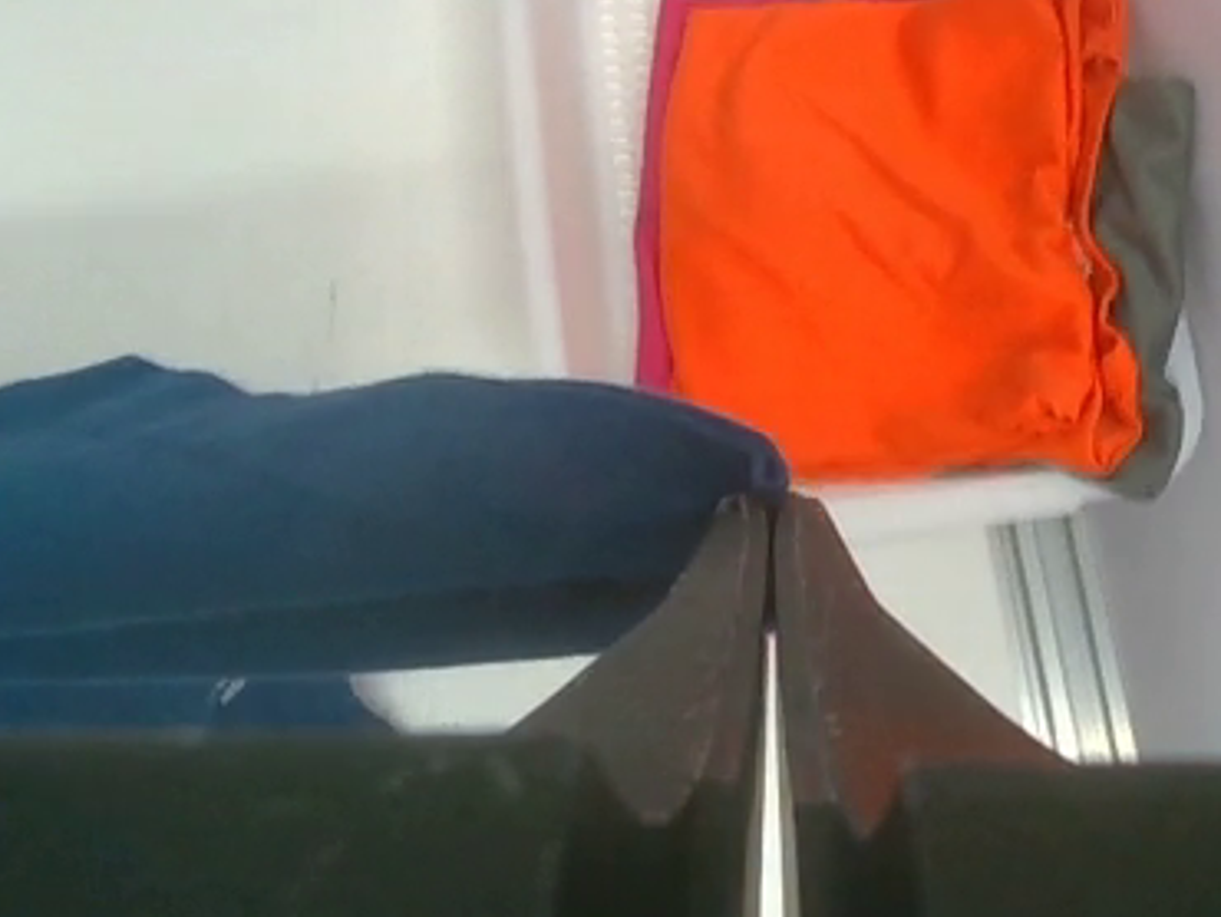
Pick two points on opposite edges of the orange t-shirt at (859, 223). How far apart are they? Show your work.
Actual size ~ 18.8 cm
Edges: (663, 230), (1085, 216)
Apparent size = sqrt((1085 - 663)**2 + (230 - 216)**2) = 422 px
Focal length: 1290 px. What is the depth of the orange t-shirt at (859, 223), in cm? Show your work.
Distance = focal length * actual size / apparent size = 1290 * 18.8 / 422 = 57.5 cm
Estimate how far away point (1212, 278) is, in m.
0.53
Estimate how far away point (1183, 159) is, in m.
0.53
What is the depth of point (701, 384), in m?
0.57
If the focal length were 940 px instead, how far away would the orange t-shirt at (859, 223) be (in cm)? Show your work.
Distance = focal length * actual size / apparent size = 940 * 18.8 / 422 = 41.9 cm
